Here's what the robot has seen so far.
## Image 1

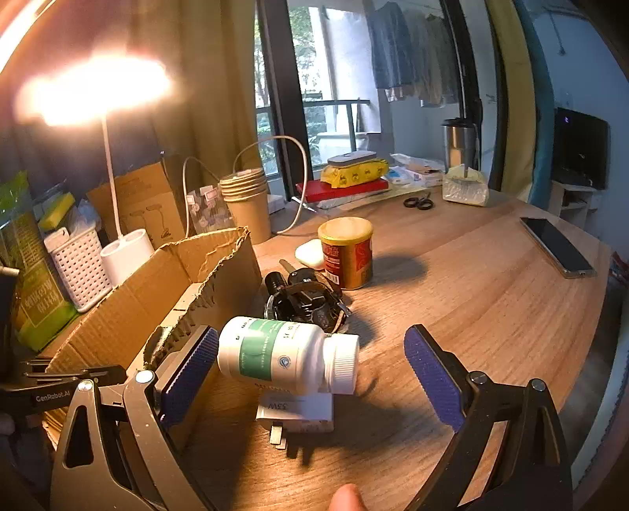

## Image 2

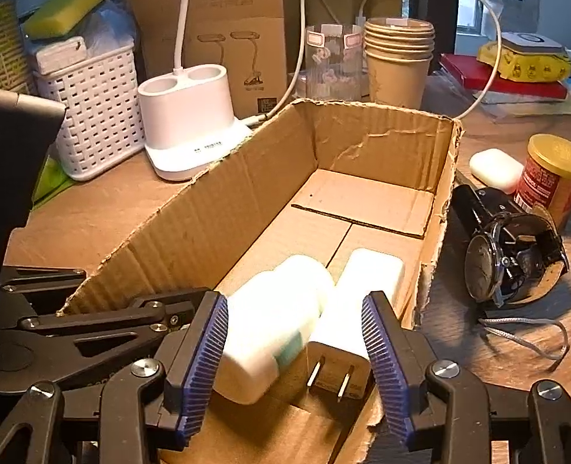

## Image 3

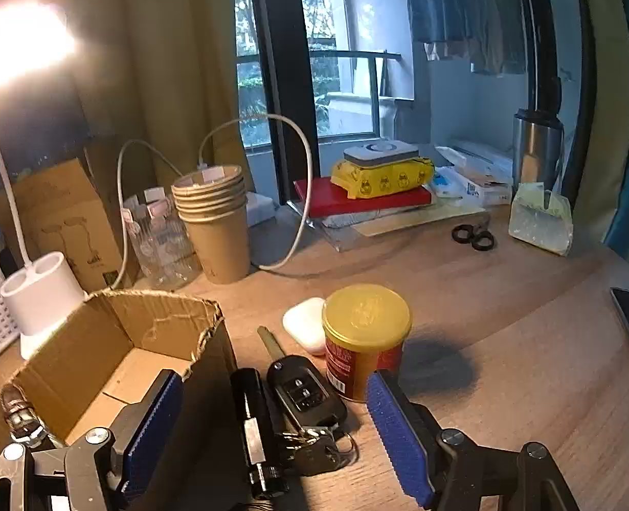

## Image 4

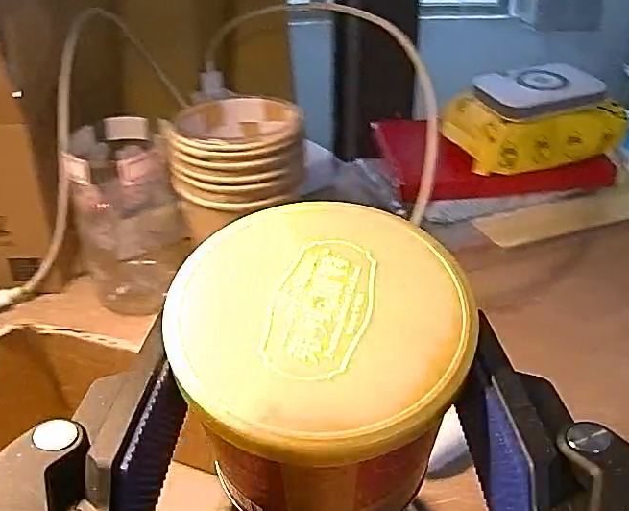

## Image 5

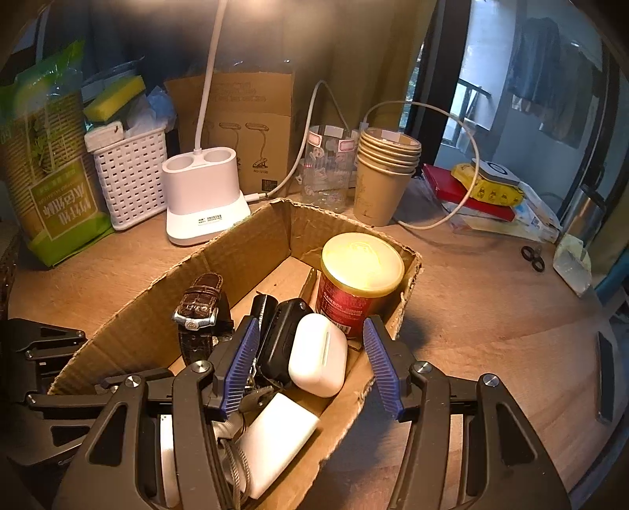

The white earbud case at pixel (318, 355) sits 0.140 metres from the camera.
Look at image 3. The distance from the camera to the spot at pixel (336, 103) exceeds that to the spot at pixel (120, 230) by 2.044 metres.
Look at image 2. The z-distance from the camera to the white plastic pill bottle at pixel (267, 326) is 0.150 metres.
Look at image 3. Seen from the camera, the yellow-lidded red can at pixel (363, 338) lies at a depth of 0.173 metres.
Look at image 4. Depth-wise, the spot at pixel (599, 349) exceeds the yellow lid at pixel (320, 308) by 0.208 metres.
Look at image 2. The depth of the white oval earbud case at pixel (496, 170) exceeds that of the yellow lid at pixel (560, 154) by 0.064 metres.
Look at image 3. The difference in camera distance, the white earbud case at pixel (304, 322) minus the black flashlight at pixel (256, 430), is 0.088 metres.
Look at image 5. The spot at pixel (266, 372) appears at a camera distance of 0.132 metres.
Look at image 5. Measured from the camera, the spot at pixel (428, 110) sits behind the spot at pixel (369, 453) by 0.287 metres.
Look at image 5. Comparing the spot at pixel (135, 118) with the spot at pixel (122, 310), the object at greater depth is the spot at pixel (135, 118).
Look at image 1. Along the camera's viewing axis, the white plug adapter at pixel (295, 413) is 0.120 metres out.
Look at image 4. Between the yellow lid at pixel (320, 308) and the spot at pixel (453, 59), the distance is 2.154 metres.
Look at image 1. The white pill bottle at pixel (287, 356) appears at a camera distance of 0.112 metres.
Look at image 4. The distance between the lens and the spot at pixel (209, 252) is 0.114 metres.
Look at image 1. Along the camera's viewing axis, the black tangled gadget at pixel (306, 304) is 0.217 metres out.
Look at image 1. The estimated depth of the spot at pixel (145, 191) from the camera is 0.317 metres.
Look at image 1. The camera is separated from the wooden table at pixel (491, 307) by 0.188 metres.
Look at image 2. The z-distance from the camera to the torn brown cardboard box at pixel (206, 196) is 0.202 metres.
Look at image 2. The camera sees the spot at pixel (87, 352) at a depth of 0.106 metres.
